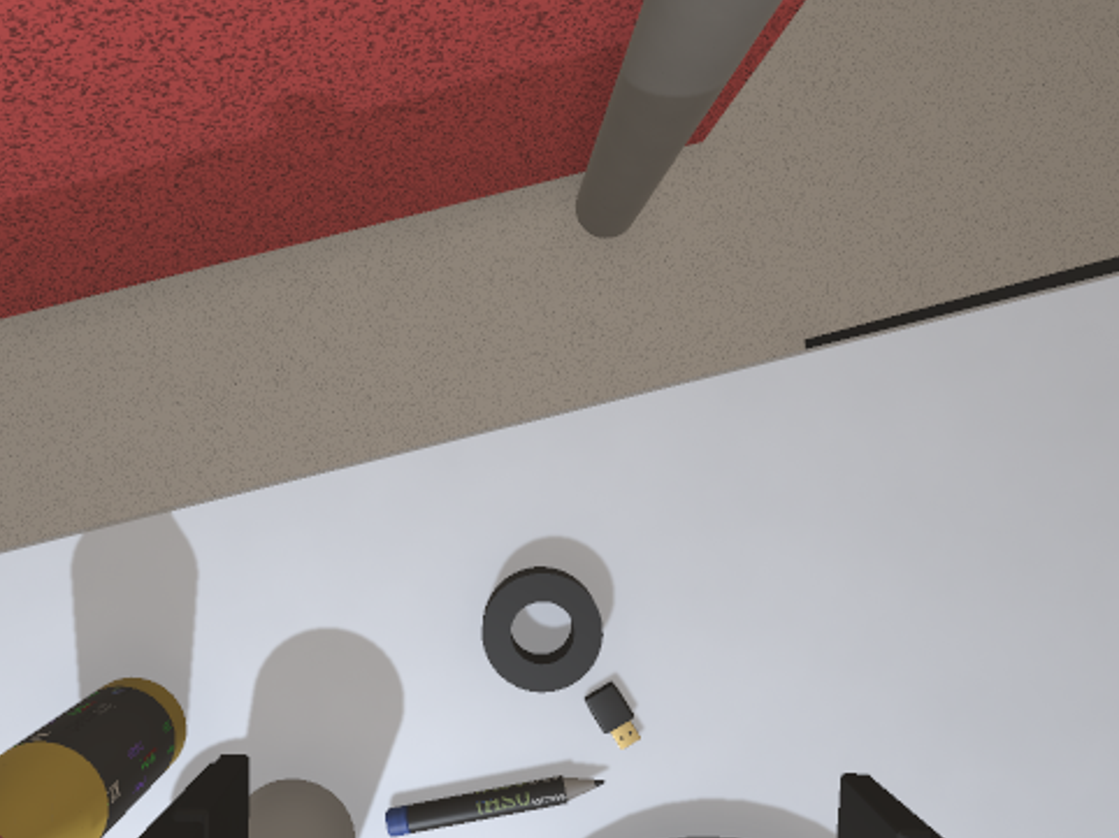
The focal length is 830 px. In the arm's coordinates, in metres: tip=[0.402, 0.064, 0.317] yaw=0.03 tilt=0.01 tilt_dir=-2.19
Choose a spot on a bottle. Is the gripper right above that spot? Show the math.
Bottle: pixel (49, 799)
Where the gripper would land: (513, 545)
Gap right in the image ≈ -0.180 m
Gap up in the image ≈ -0.091 m
Image right, in the arm's axes = (cos(yaw), sin(yaw)) = (cos(0.03), sin(0.03)) = (1.000, 0.030)
Image up, in the arm's axes = (-sin(yaw), cos(yaw)) = (-0.030, 1.000)
Move = gap right × image right + gap up × image up = -0.180 × (1.000, 0.030) + (-0.091) × (-0.030, 1.000) = (-0.177, -0.096) m
Target = tip + move = (0.402, 0.064) + (-0.177, -0.096) = (0.225, -0.032) m
Length of the move = √((-0.177)² + (-0.096)²) = 0.201 m
Lined up (within 0.02 m)? 0.201 ≥ 0.02, so no
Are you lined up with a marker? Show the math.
Marker: pixel (486, 804)
Where the gripper would land: (513, 545)
Gap right in the image ≈ -0.009 m
Gap up in the image ≈ -0.134 m
Image right, in the arm's axes = (cos(yaw), sin(yaw)) = (cos(0.03), sin(0.03)) = (1.000, 0.030)
Image up, in the arm's axes = (-sin(yaw), cos(yaw)) = (-0.030, 1.000)
Move = gap right × image right + gap up × image up = -0.009 × (1.000, 0.030) + (-0.134) × (-0.030, 1.000) = (-0.005, -0.134) m
Target = tip + move = (0.402, 0.064) + (-0.005, -0.134) = (0.397, -0.070) m
Length of the move = √((-0.005)² + (-0.134)²) = 0.134 m
Lined up (within 0.02 m)? 0.134 ≥ 0.02, so no
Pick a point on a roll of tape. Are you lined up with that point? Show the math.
Roll of tape: pixel (556, 662)
Where the gripper would land: (513, 545)
Gap right in the image ≈ 0.023 m
Gap up in the image ≈ -0.056 m
Image right, in the arm's axes = (cos(yaw), sin(yaw)) = (cos(0.03), sin(0.03)) = (1.000, 0.030)
Image up, in the arm's axes = (-sin(yaw), cos(yaw)) = (-0.030, 1.000)
Move = gap right × image right + gap up × image up = 0.023 × (1.000, 0.030) + (-0.056) × (-0.030, 1.000) = (0.025, -0.055) m
Target = tip + move = (0.402, 0.064) + (0.025, -0.055) = (0.427, 0.009) m
Length of the move = √(0.025² + (-0.055)²) = 0.060 m
Lined up (within 0.02 m)? 0.060 ≥ 0.02, so no
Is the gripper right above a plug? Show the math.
Plug: pixel (614, 713)
Where the gripper would land: (513, 545)
Gap right in the image ≈ 0.055 m
Gap up in the image ≈ -0.086 m
Image right, in the arm's axes = (cos(yaw), sin(yaw)) = (cos(0.03), sin(0.03)) = (1.000, 0.030)
Image up, in the arm's axes = (-sin(yaw), cos(yaw)) = (-0.030, 1.000)
Move = gap right × image right + gap up × image up = 0.055 × (1.000, 0.030) + (-0.086) × (-0.030, 1.000) = (0.058, -0.084) m
Target = tip + move = (0.402, 0.064) + (0.058, -0.084) = (0.460, -0.020) m
Length of the move = √(0.058² + (-0.084)²) = 0.102 m
Lined up (within 0.02 m)? 0.102 ≥ 0.02, so no
